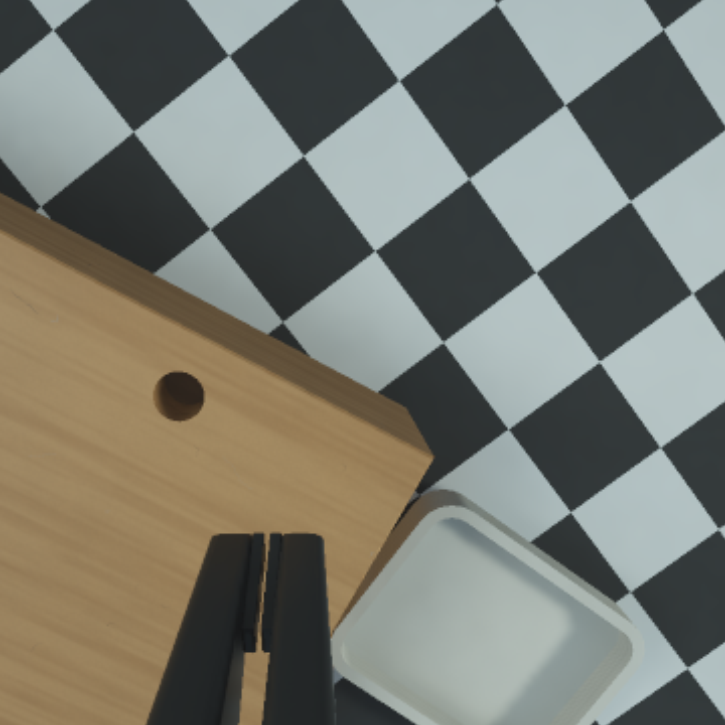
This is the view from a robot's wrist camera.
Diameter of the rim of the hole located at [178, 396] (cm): 1.0 centimeters
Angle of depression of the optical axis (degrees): 78°
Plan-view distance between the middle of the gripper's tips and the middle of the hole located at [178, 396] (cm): 2.4 centimeters
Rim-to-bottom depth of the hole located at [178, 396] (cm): 1.3 centimeters
